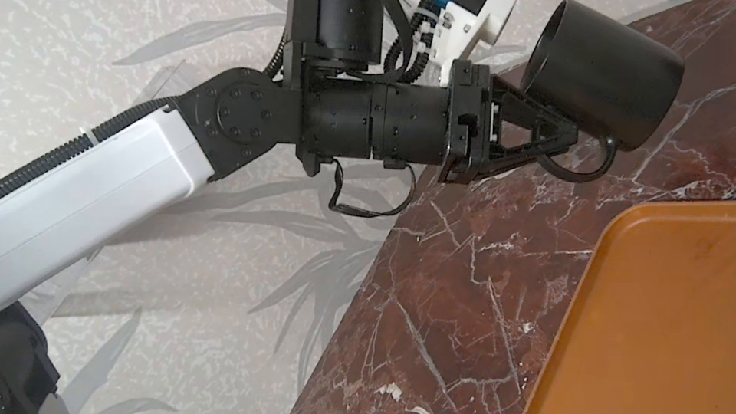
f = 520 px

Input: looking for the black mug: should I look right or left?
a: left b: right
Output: b
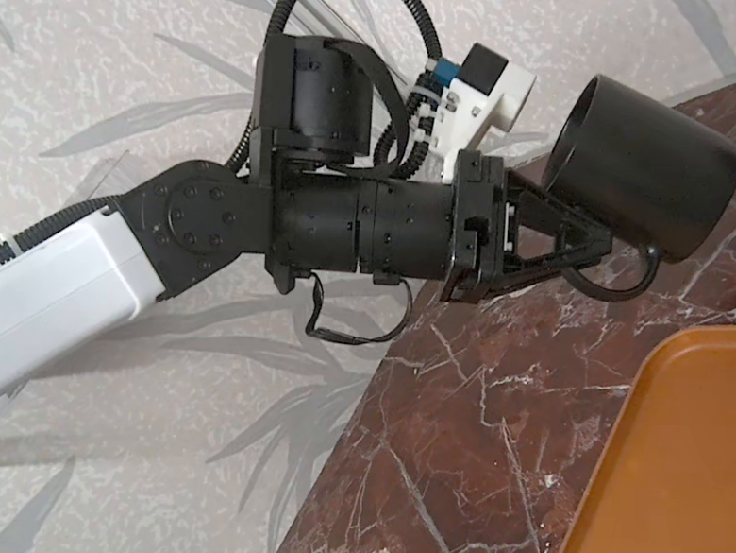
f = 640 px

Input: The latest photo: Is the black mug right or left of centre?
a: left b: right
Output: b
